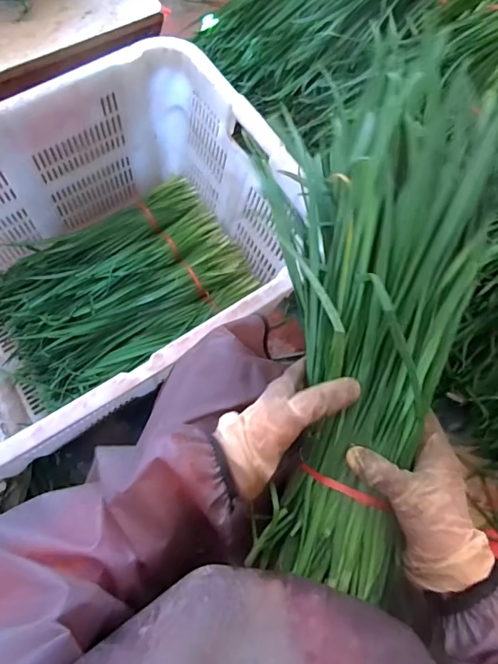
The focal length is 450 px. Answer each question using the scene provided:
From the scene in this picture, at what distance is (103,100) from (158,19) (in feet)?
0.513

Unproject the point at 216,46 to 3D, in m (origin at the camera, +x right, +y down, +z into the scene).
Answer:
(-0.076, -0.643, 0.942)

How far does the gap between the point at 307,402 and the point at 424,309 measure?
11.1cm

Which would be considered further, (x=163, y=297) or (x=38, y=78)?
(x=163, y=297)

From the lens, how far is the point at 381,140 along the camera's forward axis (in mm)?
342

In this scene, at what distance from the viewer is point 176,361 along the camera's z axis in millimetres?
524

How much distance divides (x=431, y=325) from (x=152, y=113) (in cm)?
66.3

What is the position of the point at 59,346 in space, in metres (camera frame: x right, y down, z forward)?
(-0.342, 0.022, 0.763)

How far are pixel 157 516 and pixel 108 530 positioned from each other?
3.4 centimetres

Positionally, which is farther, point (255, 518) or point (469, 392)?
point (469, 392)

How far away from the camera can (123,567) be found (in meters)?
0.295

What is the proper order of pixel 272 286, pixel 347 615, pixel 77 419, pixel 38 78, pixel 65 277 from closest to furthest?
1. pixel 347 615
2. pixel 77 419
3. pixel 272 286
4. pixel 38 78
5. pixel 65 277

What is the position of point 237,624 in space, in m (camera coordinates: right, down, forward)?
(-0.010, 0.159, 0.264)

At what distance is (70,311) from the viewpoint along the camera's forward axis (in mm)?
770

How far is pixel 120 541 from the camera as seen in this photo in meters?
0.302

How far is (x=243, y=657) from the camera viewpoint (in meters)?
0.252

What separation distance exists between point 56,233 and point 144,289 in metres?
0.253

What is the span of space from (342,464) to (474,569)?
0.321ft

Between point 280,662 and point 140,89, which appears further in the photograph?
point 140,89

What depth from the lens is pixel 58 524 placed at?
0.978ft

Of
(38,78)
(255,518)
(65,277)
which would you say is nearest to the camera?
(255,518)

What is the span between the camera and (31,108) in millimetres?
618

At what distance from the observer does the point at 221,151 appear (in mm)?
756
